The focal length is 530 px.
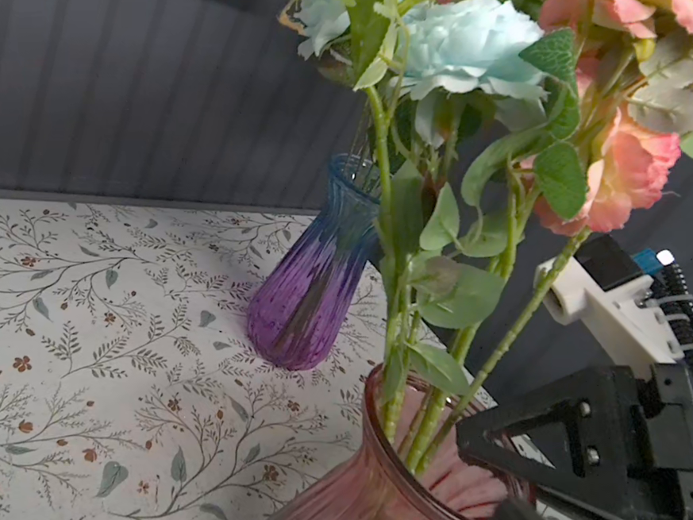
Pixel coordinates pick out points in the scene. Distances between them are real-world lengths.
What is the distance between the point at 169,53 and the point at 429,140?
0.498 metres

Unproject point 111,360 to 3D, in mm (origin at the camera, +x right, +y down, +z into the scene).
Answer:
(-227, 91, 484)

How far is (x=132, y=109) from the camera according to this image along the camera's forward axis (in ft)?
2.136

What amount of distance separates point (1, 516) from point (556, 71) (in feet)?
1.341

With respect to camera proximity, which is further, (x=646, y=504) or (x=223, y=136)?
(x=223, y=136)

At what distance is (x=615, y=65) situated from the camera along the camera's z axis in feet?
0.746

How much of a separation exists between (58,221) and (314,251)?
1.021 feet

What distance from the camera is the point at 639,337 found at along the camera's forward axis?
0.334 meters

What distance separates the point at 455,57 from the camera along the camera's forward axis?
24.2cm

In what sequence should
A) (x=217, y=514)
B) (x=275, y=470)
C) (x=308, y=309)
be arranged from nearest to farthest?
(x=217, y=514) → (x=275, y=470) → (x=308, y=309)

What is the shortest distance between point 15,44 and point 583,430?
0.596 meters

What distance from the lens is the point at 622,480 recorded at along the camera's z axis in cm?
29.2

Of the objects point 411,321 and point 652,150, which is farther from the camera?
point 411,321

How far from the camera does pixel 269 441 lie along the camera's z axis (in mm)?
528

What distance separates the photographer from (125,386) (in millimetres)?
474

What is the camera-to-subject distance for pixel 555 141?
22.9 centimetres

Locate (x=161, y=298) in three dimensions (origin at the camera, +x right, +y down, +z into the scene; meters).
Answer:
(-0.215, 0.042, 0.589)
